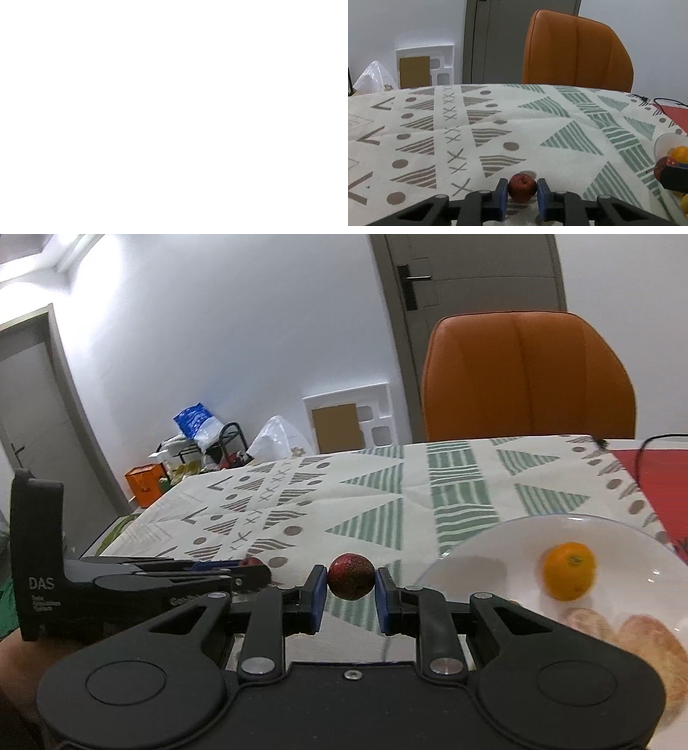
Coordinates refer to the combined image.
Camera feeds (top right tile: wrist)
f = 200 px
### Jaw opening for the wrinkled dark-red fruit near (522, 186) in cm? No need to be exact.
approx. 2 centimetres

